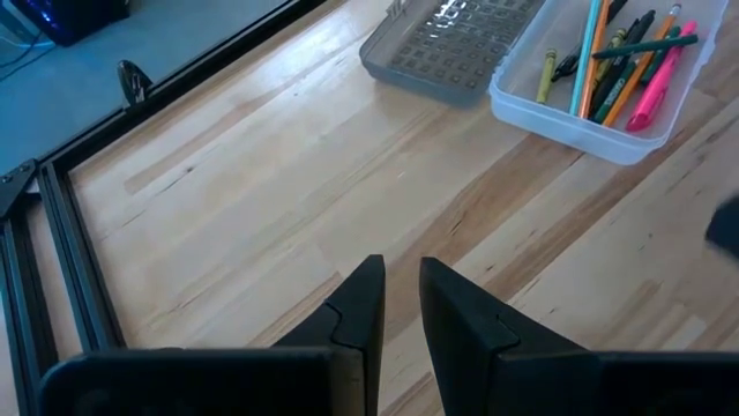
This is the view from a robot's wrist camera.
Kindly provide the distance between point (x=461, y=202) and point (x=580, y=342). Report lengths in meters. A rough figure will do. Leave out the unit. 0.13
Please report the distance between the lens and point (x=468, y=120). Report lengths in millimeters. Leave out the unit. 340
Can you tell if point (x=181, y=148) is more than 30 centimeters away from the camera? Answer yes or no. Yes.
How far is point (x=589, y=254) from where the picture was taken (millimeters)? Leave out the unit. 264
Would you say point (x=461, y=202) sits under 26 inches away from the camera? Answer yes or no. Yes.
